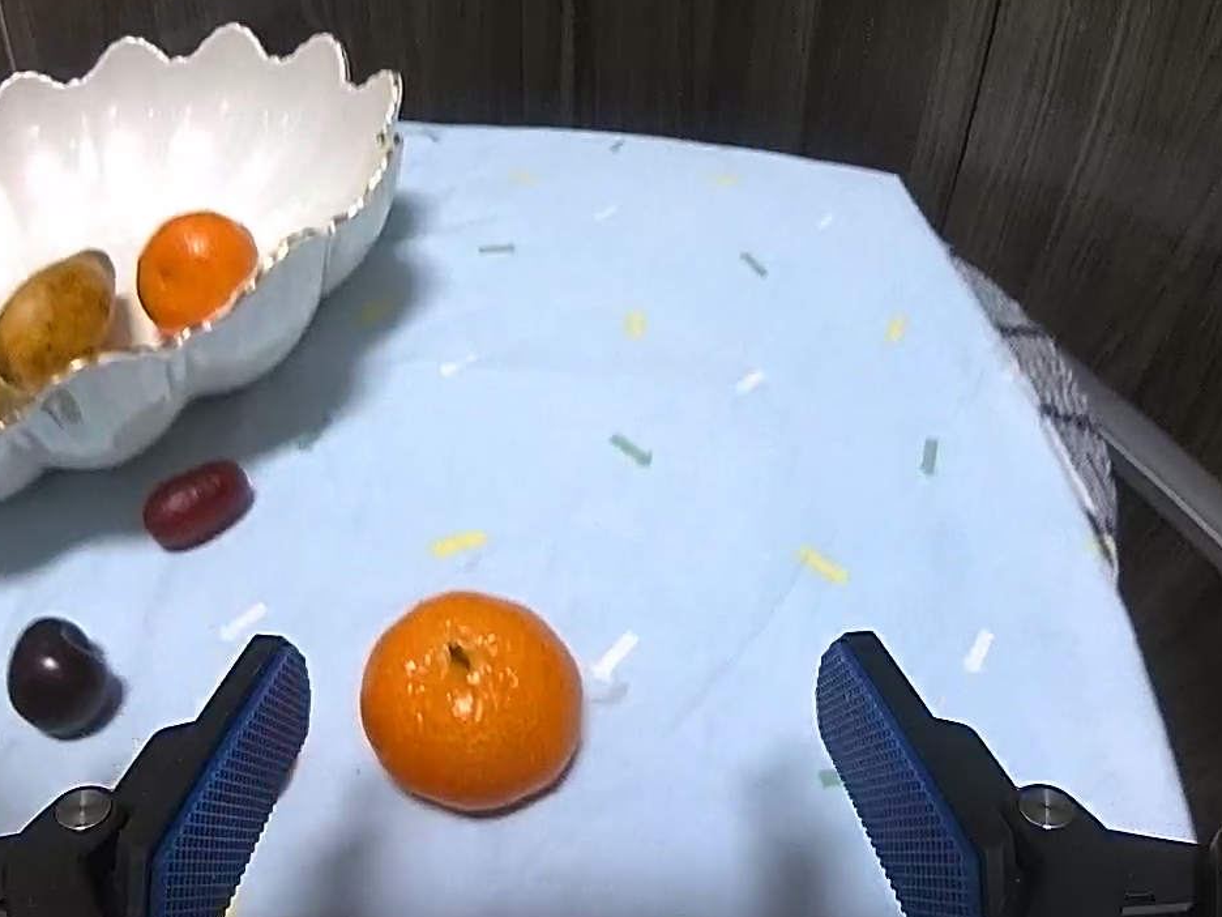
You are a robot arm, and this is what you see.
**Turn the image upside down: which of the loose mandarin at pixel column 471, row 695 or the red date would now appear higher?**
the loose mandarin

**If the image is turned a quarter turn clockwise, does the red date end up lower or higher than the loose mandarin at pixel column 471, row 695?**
higher

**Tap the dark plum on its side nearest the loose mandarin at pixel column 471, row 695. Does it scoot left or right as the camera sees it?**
left

